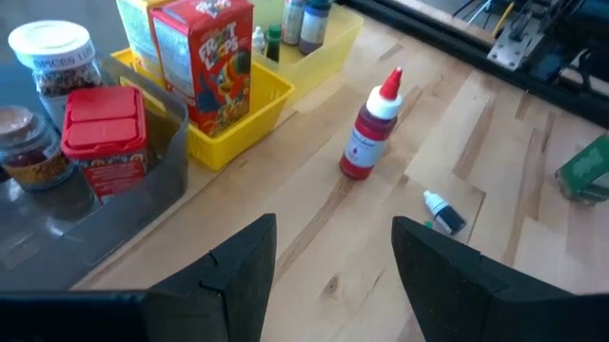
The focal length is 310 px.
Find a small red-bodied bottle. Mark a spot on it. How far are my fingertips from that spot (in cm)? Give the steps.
Where the fingertips would meet: at (335, 227), depth ≈ 11.0 cm
Small red-bodied bottle: at (377, 117), depth ≈ 25.8 cm
Forward = object depth - fingertip depth = 25.8 - 11.0 = 14.8 cm
Right of the fingertips ≈ 4.8 cm
Down from the fingertips ≈ -6.6 cm
Distance = √(forward² + right² + down²) = √(14.8² + 4.8² + (-6.6)²) = 16.9 cm
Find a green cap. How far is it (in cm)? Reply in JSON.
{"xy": [273, 36], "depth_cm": 36.0}
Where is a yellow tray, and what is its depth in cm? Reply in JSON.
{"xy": [214, 151], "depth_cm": 25.8}
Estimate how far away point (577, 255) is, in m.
0.307
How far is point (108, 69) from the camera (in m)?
0.252
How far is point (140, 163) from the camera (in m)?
0.206
